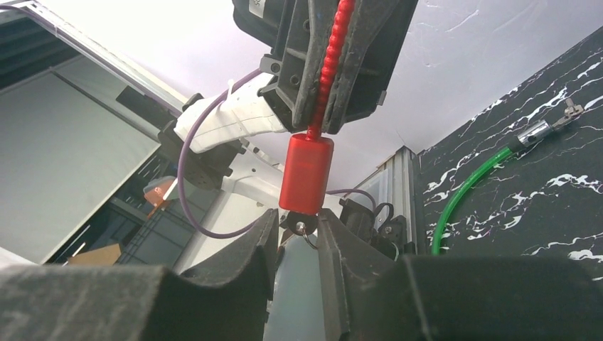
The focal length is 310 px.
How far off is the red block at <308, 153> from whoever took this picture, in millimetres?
123 mm
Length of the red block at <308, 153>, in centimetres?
3.1 cm
